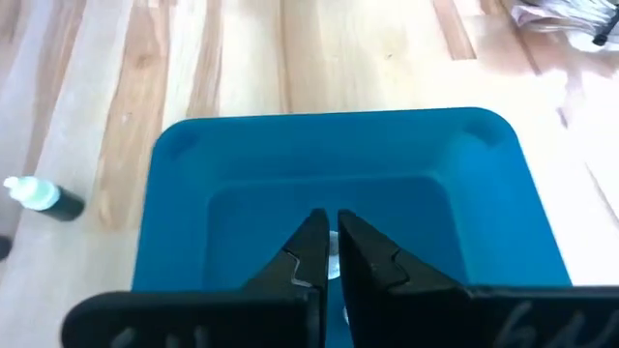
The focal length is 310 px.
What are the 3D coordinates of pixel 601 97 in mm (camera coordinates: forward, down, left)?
(252, -62, -237)

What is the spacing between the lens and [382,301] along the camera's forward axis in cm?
6.2

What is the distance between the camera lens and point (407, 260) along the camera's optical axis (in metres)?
0.07

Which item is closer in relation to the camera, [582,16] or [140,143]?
[140,143]

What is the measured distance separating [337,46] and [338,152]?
12.3cm

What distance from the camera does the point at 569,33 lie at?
27.6 cm

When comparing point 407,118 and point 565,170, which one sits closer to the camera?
point 407,118

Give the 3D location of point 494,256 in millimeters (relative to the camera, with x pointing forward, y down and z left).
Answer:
(172, 46, -103)

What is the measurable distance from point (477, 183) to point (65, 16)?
0.38 meters

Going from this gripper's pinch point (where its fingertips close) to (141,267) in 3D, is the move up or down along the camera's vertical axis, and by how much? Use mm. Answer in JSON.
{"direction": "down", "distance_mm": 22}

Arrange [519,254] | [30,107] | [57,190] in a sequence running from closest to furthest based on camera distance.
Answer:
1. [519,254]
2. [57,190]
3. [30,107]

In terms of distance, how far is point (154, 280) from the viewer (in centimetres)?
14.4

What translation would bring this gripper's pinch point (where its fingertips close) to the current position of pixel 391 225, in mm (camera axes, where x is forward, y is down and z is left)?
(97, 16, -44)

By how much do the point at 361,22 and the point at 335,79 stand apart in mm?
72

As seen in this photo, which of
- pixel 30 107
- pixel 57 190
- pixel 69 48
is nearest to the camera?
pixel 57 190

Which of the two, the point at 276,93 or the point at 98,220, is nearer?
the point at 98,220

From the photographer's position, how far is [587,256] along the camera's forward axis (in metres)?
0.20

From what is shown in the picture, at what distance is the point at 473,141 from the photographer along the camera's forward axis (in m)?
0.19

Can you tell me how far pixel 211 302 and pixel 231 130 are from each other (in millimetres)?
144

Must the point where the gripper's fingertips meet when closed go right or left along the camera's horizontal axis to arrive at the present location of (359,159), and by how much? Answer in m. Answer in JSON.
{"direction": "right", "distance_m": 0.023}

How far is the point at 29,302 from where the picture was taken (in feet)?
0.62

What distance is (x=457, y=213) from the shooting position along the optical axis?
0.20 meters

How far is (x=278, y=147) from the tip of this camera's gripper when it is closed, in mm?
90

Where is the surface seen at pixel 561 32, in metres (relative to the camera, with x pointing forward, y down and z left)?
(0.279, -0.126, -0.227)

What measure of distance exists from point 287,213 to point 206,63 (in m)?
0.15

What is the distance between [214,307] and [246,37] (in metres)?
0.28

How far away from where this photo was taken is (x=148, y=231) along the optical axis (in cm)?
14.2
